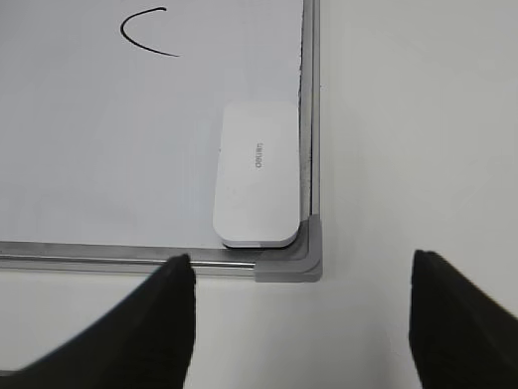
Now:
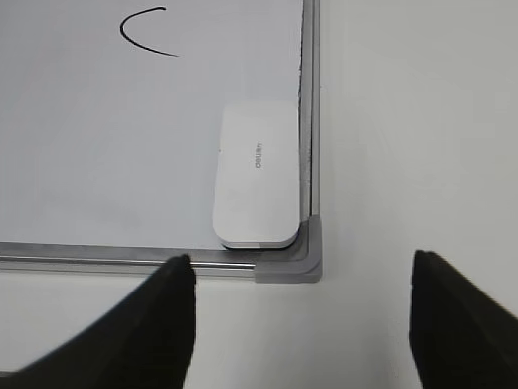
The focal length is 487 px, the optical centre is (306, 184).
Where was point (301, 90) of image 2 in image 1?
[301, 90]
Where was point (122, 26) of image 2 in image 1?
[122, 26]
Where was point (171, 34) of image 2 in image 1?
[171, 34]
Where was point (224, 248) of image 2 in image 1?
[224, 247]
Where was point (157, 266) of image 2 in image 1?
[157, 265]
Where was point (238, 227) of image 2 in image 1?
[238, 226]
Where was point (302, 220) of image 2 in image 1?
[302, 219]
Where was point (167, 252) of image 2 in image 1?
[167, 251]
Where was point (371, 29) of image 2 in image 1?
[371, 29]
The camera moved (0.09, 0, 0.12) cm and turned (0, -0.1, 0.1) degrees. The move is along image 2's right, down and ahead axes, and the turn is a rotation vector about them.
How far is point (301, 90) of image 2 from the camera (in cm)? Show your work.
Same point in image 1: (301, 90)
Lens distortion: small
Without the rotation = (301, 90) rotated by (0, 0.1, -0.1) degrees = (302, 90)
Parallax in x = 302 - 301 = 1 px, too small to triangulate
Depth by eye ≈ 44.5 cm
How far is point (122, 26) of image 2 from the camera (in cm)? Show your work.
Same point in image 1: (122, 26)
Lens distortion: small
Without the rotation = (122, 26) rotated by (0, 0.1, -0.1) degrees = (123, 26)
Parallax in x = 123 - 122 = 1 px, too small to triangulate
Depth by eye ≈ 48.6 cm
